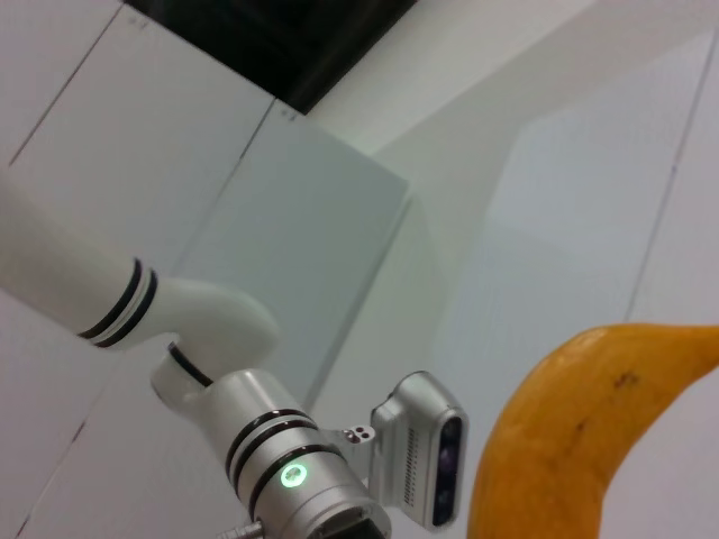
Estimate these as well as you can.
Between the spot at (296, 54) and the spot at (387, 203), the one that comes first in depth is the spot at (387, 203).
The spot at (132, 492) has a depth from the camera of 114 centimetres.
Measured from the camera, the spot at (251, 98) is 139 centimetres away.
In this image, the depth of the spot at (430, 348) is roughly 98 centimetres.
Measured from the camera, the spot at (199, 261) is 128 centimetres away.
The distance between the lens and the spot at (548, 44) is 116 centimetres.
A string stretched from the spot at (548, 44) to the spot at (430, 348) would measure 57 centimetres.
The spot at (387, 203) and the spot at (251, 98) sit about 35 centimetres from each other.
